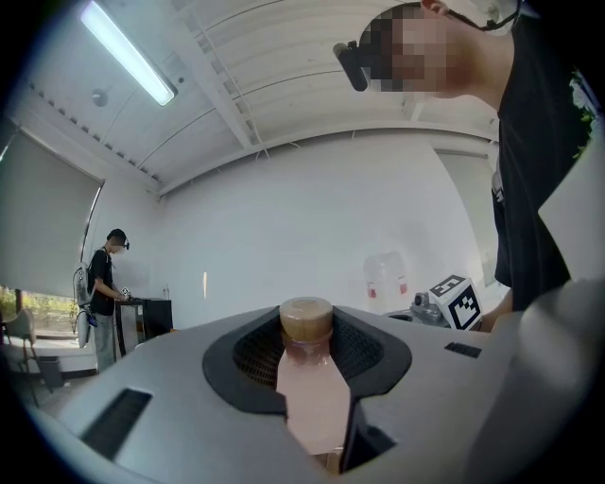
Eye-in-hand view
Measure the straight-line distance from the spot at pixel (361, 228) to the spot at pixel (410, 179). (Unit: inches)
Somewhere around 32.0 inches.
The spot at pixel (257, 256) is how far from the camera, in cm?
136.3 centimeters.
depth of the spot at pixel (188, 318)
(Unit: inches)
The spot at pixel (188, 318) sits about 53.4 inches away.
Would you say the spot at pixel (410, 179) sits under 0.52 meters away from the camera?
no
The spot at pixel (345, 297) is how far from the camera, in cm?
Somewhere near 109.7 centimeters.
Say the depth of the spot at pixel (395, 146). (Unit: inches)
I'd say 53.5 inches.
